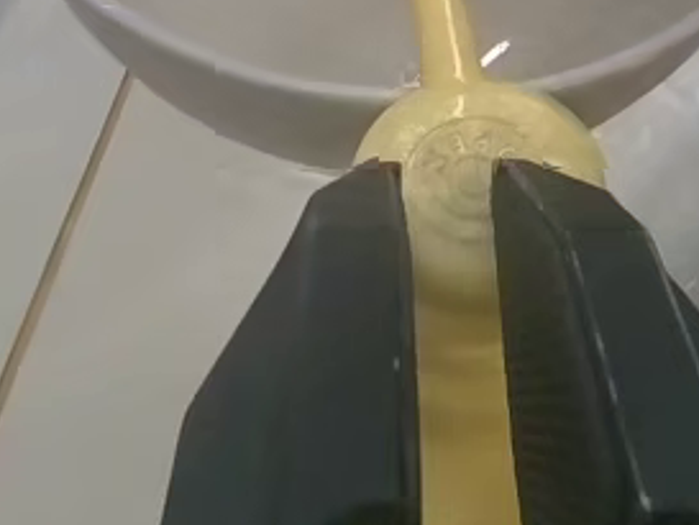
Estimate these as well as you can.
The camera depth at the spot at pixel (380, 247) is 0.076 meters.
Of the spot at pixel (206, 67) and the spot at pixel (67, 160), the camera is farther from the spot at pixel (67, 160).
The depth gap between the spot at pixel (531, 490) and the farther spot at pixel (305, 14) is 0.107 meters.
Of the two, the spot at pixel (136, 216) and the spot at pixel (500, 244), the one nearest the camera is the spot at pixel (500, 244).
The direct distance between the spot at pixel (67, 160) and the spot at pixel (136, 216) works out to 0.036 meters.
